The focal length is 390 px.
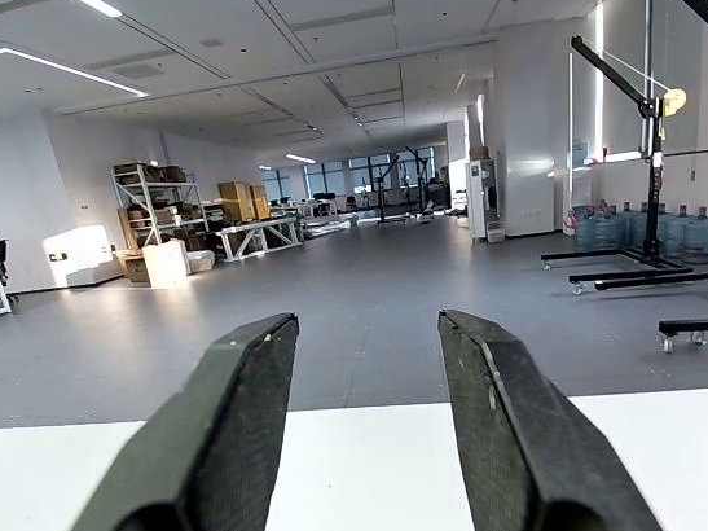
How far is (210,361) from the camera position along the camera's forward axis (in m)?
0.069

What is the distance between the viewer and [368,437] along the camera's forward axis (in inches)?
15.89

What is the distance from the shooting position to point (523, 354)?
6.8 cm

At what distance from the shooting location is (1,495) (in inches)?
15.53

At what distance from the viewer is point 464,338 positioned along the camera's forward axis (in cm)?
7.6

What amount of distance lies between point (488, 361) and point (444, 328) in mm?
24

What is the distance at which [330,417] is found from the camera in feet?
1.475

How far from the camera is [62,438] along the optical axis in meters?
0.492

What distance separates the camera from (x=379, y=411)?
450 millimetres

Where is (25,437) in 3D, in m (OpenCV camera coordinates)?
(-0.432, 0.225, 0.505)

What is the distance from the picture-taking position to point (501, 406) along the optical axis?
5.9 cm

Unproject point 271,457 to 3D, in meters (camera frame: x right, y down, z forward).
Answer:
(-0.016, 0.038, 0.076)

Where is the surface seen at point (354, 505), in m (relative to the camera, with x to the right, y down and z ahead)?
(0.000, 0.203, 0.316)
